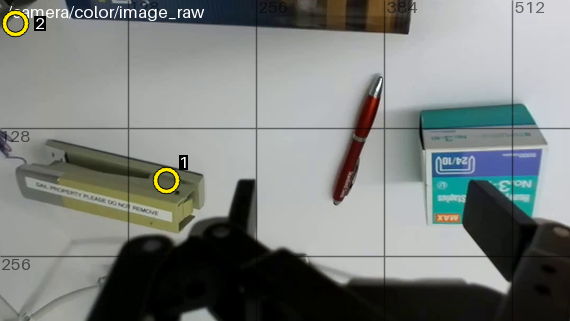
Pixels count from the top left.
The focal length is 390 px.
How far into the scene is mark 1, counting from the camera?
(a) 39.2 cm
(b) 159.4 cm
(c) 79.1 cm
a
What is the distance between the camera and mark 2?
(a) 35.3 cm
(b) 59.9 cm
a
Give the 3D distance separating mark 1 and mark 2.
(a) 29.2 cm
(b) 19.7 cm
b
